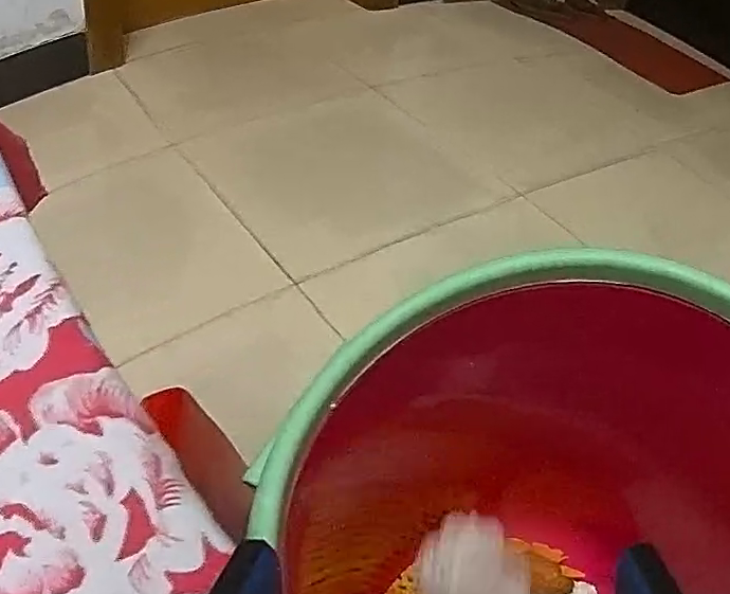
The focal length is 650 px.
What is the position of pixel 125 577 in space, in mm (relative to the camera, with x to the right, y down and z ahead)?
(-60, 64, 138)

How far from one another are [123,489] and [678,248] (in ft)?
4.044

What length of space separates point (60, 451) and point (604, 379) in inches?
9.48

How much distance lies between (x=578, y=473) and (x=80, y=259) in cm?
93.2

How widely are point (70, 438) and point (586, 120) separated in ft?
5.132

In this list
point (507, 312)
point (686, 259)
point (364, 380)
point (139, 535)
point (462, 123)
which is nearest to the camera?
point (139, 535)

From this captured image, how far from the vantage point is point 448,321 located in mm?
262

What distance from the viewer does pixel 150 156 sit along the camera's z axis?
126.5cm

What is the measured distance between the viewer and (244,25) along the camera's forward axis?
1768mm

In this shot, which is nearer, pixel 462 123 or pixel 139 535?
pixel 139 535

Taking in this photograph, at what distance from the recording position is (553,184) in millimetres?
1284

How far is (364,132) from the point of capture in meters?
1.363

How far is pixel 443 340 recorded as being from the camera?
0.873ft

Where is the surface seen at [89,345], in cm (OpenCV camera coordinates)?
(-8.7, 1.3, 19.2)

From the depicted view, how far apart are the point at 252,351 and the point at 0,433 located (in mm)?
755

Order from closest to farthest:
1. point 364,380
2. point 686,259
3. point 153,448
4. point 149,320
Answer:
point 153,448, point 364,380, point 149,320, point 686,259

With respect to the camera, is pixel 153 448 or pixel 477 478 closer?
pixel 153 448

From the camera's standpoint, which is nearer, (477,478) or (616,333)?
(616,333)

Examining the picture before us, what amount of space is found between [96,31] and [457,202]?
1.049m

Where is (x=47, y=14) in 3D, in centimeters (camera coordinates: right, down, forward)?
(-79.4, -70.9, 136.0)

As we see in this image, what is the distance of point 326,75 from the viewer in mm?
1557

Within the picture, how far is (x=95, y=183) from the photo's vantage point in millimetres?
1191

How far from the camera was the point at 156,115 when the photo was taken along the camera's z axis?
1.379m
